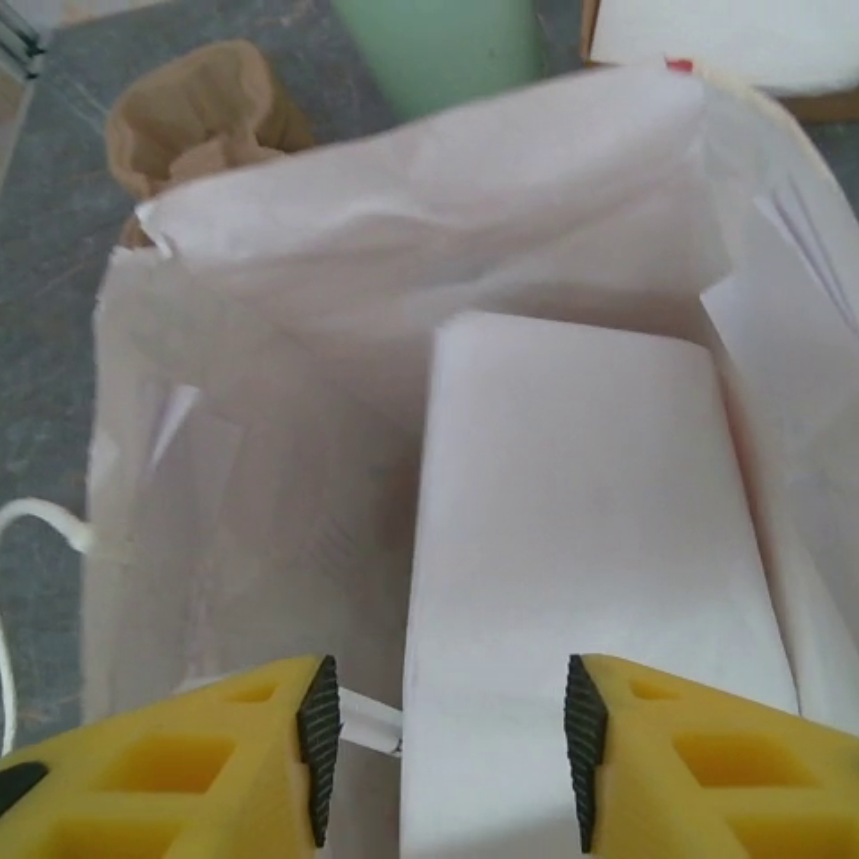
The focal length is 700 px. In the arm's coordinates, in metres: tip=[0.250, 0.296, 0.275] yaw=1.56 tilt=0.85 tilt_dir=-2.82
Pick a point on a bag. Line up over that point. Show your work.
Bag: pixel (659, 201)
Spot straight below the gripper: (550, 678)
Error right in the picture ≈ 0.033 m
Error up in the picture ≈ 0.089 m
Picture right, in the arm's axes = (cos(yaw), sin(yaw)) = (cos(1.56), sin(1.56)) = (0.011, 1.000)
Picture up, in the arm's axes = (-sin(yaw), cos(yaw)) = (-1.000, 0.011)
Move = error right * picture right + error up * picture up = 0.033 * (0.011, 1.000) + 0.089 * (-1.000, 0.011) = (-0.089, 0.034) m
Goal = tip + move = (0.250, 0.296) + (-0.089, 0.034) = (0.161, 0.330) m
Length of the move = sqrt((-0.089)^2 + 0.034^2) = 0.095 m
Lined up to begin with (within 0.02 m)? 0.095 >= 0.02, so no
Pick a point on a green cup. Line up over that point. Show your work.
Green cup: pixel (435, 54)
Spot straight below the gripper: (550, 678)
Error right in the picture ≈ -0.074 m
Error up in the picture ≈ 0.316 m
Picture right, in the arm's axes = (cos(yaw), sin(yaw)) = (cos(1.56), sin(1.56)) = (0.011, 1.000)
Picture up, in the arm's axes = (-sin(yaw), cos(yaw)) = (-1.000, 0.011)
Move = error right * picture right + error up * picture up = -0.074 * (0.011, 1.000) + 0.316 * (-1.000, 0.011) = (-0.317, -0.071) m
Goal = tip + move = (0.250, 0.296) + (-0.317, -0.071) = (-0.067, 0.225) m
Length of the move = sqrt((-0.317)^2 + (-0.071)^2) = 0.325 m
Lined up to begin with (within 0.02 m)? 0.325 >= 0.02, so no
